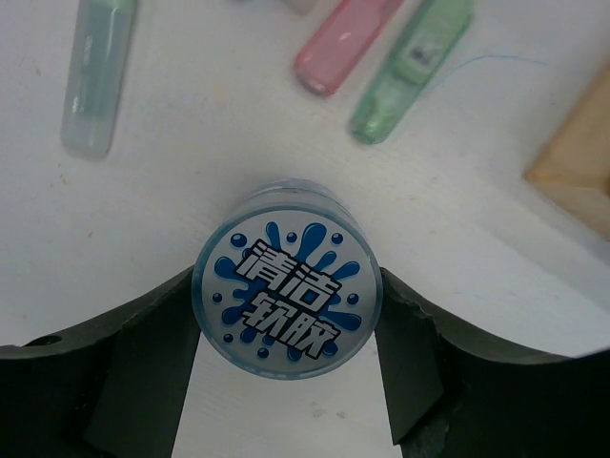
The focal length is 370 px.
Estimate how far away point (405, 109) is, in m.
0.20
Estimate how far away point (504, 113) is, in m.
0.21
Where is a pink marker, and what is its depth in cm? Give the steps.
Position in the image: (346, 45)
Endpoints: (324, 21), (365, 52)
Apparent span = sqrt((365 - 324)^2 + (52 - 21)^2) = 51 px
Physical span: about 2.6 cm
Distance = focal length * physical span / apparent span = 370 * 2.6 / 51 = 18.9 cm
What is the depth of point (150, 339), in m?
0.10
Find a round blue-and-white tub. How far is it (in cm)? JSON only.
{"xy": [289, 298], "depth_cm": 12.4}
